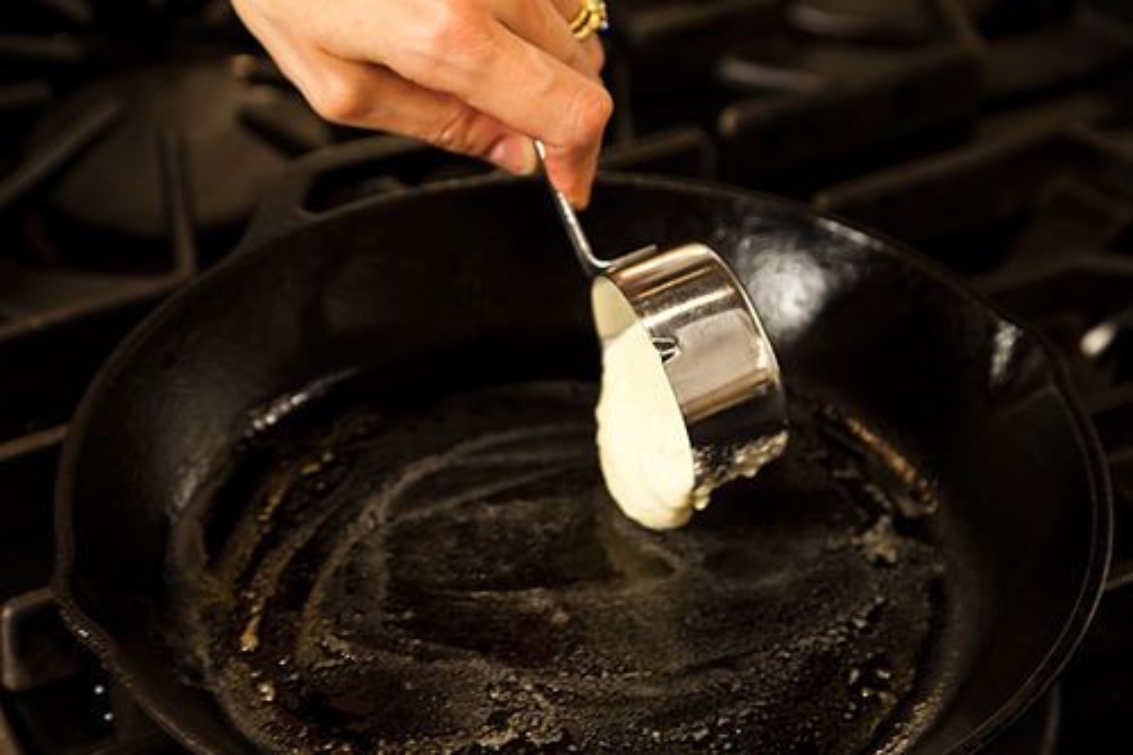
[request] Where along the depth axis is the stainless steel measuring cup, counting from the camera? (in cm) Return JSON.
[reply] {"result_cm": 60.8}
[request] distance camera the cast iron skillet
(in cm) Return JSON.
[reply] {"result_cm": 71.0}
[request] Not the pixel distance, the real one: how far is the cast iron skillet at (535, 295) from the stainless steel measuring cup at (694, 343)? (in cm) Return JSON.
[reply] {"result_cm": 11.2}
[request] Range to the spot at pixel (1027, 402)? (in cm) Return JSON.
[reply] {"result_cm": 63.8}
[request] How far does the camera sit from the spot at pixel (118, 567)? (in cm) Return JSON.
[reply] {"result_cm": 60.8}
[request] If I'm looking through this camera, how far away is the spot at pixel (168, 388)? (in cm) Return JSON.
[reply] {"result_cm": 65.1}
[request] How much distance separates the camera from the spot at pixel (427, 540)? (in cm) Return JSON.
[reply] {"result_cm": 64.5}
